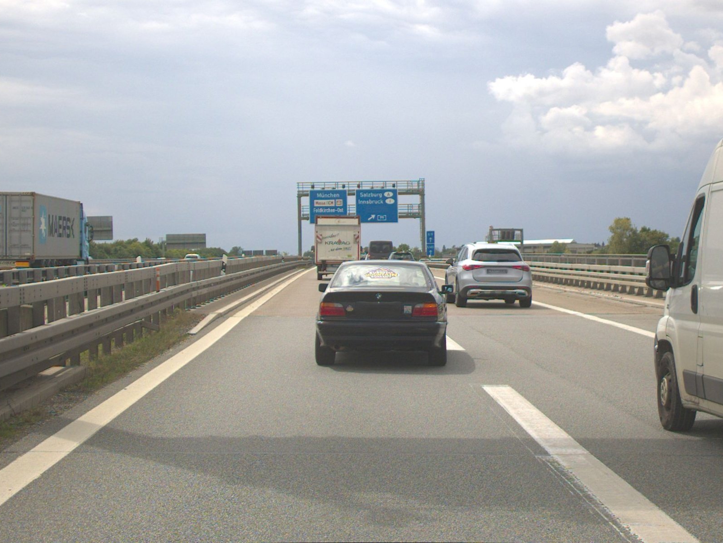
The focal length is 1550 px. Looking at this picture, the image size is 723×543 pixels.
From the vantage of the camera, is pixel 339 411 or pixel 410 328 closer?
pixel 339 411

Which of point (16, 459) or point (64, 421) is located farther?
point (64, 421)

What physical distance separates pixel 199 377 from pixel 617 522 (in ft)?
32.7

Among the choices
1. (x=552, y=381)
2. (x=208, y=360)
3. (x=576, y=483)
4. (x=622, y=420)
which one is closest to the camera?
(x=576, y=483)

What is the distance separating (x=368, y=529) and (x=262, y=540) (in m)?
0.63

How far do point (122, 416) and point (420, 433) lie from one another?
280 centimetres

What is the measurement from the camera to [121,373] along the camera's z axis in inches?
738

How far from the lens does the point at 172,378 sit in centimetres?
1793

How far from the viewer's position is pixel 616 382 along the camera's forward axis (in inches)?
698

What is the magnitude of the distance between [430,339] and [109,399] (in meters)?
4.17

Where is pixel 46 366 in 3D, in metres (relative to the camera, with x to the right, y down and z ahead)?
(-2.92, 0.87, 14.37)

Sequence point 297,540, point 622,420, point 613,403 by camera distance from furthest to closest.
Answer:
point 613,403 > point 622,420 > point 297,540

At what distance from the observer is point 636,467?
10.9m

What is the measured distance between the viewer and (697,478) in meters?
10.4

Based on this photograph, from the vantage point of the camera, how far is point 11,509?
9.07 m

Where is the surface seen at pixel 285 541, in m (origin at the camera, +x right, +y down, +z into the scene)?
(-0.40, 1.41, 8.15)

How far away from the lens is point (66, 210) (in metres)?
70.9

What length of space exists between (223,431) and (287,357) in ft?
28.4

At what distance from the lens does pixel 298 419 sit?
13.7 metres

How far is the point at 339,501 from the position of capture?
370 inches

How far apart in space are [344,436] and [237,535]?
14.1ft

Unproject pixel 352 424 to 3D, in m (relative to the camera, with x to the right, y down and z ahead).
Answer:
(-0.08, 1.31, 13.35)

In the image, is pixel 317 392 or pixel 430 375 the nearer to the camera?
pixel 317 392
